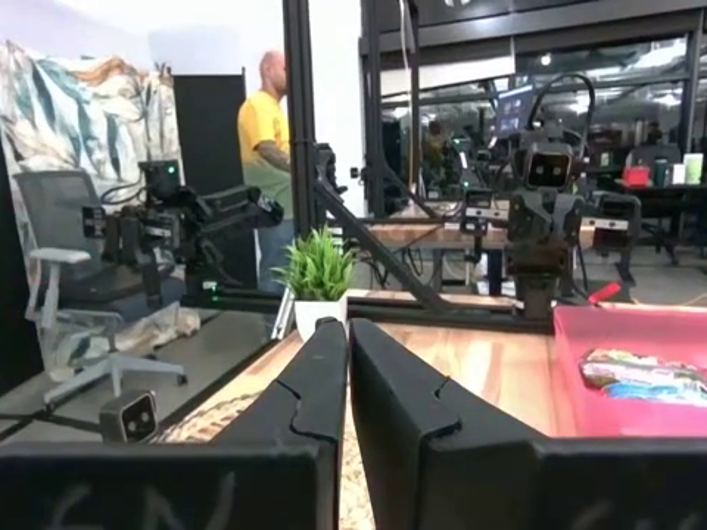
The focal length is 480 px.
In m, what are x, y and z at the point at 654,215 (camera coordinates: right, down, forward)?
(2.614, -0.432, 4.404)

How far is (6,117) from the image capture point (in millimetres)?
2136

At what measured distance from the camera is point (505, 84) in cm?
485.2

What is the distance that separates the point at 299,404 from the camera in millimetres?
67

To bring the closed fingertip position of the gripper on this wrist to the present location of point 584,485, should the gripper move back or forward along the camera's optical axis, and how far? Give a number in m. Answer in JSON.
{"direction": "back", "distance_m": 0.074}

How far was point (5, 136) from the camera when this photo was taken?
2.132 metres

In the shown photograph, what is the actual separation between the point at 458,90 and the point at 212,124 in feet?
9.435

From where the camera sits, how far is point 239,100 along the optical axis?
10.356ft

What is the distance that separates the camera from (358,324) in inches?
4.05

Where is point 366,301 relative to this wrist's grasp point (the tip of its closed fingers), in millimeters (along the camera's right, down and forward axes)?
(20, 46, 744)

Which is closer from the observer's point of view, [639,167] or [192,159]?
[192,159]

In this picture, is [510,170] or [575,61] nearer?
[510,170]

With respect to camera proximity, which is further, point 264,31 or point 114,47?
point 264,31

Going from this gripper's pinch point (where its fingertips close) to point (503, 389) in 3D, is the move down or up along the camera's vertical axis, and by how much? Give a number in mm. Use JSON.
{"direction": "down", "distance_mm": 124}

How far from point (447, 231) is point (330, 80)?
148.8 centimetres

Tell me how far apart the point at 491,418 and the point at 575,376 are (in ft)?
1.497

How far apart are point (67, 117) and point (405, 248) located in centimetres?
196.1

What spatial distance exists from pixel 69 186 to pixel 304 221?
2058 mm

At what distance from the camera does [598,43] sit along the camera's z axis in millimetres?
4441

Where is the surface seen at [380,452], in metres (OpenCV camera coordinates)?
(0.004, 0.031, 0.081)

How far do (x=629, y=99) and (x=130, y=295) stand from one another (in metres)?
4.447

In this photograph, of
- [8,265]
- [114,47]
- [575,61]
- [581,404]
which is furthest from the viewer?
[575,61]

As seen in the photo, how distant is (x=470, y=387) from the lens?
22.39 inches

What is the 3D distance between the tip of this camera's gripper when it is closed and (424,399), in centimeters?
4.1

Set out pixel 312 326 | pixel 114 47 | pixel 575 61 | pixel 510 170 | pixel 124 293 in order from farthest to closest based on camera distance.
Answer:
pixel 575 61, pixel 114 47, pixel 124 293, pixel 312 326, pixel 510 170

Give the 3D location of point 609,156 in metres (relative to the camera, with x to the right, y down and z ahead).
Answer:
(2.163, -0.923, 4.264)

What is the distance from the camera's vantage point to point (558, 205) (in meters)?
0.587
